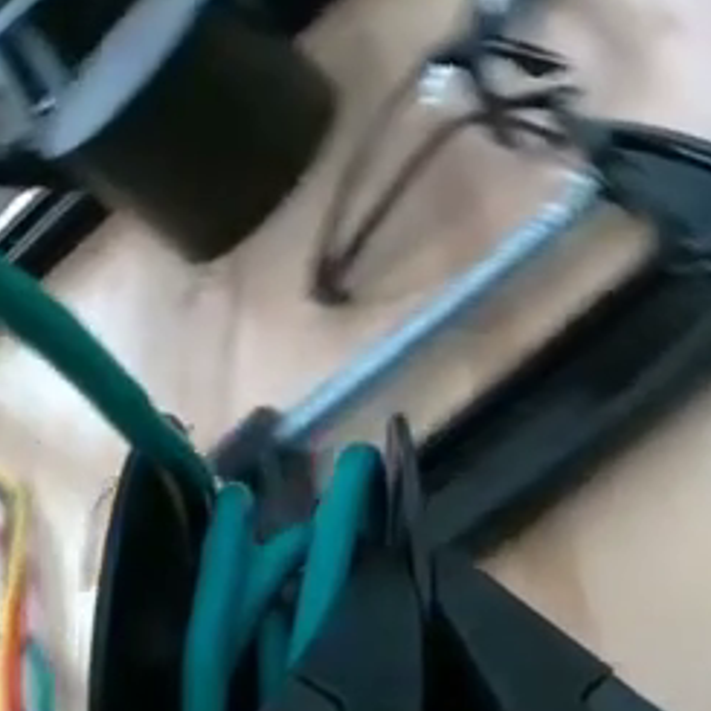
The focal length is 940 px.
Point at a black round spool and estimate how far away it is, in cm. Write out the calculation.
Location: (190, 120)
Opposite edges: (111, 208), (271, 32)
Size in the image = √((271 − 111)² + (208 − 32)²) = 238 px
Physical size ≈ 9.6 cm
Depth = focal length × physical size / size in the image = 940 × 9.6 / 238 = 37.9 cm
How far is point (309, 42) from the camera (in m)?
0.47
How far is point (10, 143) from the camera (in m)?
0.53
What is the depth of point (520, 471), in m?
0.20
